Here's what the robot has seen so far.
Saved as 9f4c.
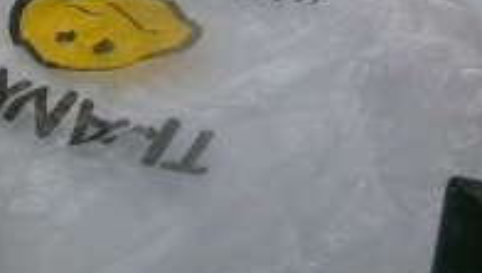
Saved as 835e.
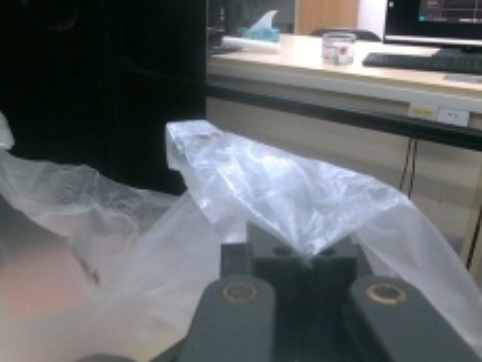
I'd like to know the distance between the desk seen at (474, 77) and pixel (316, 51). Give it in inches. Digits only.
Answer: 23.3
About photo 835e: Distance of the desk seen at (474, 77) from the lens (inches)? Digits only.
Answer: 55.1
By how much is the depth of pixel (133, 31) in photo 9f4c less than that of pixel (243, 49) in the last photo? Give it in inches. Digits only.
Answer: 63.6
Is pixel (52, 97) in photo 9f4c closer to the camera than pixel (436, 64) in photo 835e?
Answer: Yes
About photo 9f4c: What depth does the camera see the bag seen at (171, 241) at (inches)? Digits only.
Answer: 7.3
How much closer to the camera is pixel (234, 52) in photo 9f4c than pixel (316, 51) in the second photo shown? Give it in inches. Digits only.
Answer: 59.2
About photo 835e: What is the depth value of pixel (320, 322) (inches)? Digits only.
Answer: 3.2
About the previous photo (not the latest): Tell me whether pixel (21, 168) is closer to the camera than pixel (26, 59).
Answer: Yes
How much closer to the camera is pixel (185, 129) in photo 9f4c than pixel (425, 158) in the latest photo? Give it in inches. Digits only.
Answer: 48.4
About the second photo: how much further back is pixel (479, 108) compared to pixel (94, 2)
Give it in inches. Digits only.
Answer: 9.1
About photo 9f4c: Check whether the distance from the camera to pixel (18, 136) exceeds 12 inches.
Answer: No
